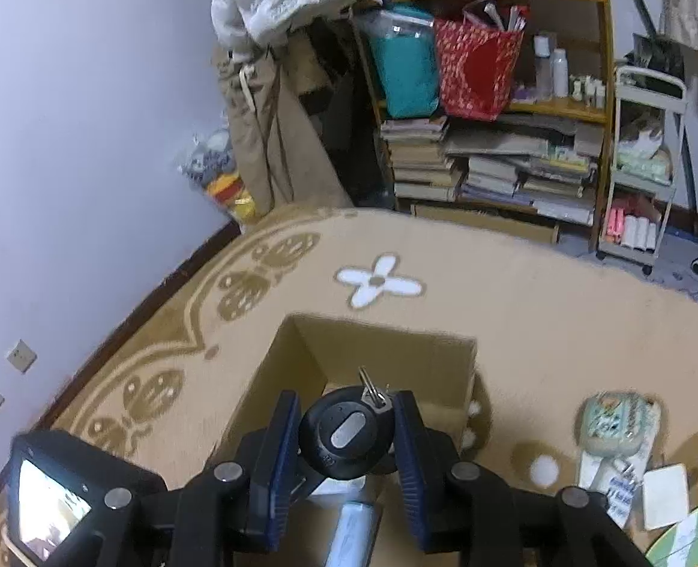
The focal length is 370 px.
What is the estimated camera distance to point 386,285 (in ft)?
1.431

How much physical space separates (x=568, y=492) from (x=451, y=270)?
0.381m

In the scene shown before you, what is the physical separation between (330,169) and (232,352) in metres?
0.861

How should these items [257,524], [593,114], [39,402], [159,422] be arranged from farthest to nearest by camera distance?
1. [39,402]
2. [593,114]
3. [159,422]
4. [257,524]

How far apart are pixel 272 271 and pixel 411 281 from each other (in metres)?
0.207

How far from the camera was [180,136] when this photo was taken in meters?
1.114

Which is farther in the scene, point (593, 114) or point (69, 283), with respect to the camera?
point (69, 283)

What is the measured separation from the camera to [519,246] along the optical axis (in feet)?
1.448

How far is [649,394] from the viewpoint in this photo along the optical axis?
0.832 feet

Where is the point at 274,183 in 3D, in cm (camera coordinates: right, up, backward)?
(-24.6, 33.3, -118.6)

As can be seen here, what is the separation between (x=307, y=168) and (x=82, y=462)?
1143 millimetres

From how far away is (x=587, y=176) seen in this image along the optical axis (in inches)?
33.28

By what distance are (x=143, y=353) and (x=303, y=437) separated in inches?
18.13

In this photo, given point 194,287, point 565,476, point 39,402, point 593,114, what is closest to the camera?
point 565,476

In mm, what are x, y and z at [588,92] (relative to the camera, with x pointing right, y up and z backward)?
(623, 511, -722)

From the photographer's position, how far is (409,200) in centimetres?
122.3

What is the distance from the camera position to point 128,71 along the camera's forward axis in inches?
35.27

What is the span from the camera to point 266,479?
2.94 inches

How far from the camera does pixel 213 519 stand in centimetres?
5.9

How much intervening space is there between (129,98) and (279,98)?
50.2 centimetres

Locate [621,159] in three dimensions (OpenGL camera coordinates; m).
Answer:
(0.695, 0.330, -0.719)

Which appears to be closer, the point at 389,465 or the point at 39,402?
the point at 389,465
